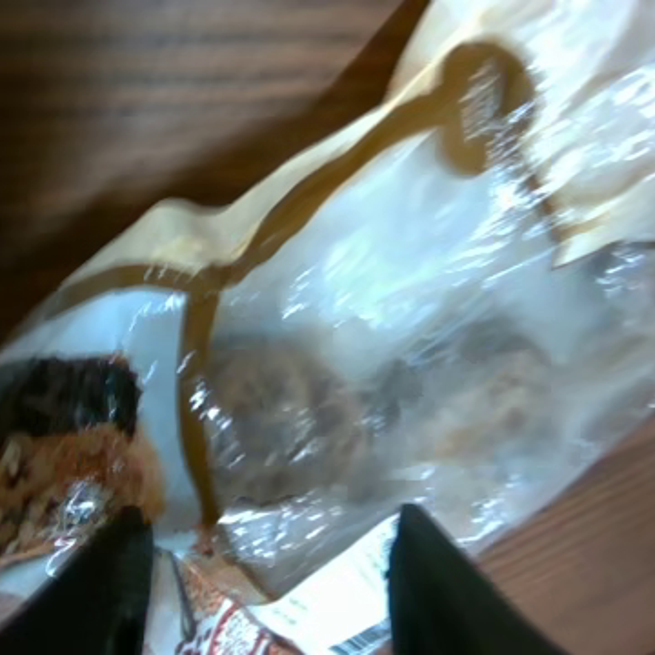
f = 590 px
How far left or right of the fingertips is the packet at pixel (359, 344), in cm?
right 2.1cm
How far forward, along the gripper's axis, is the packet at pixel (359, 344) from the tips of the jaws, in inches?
1.6in
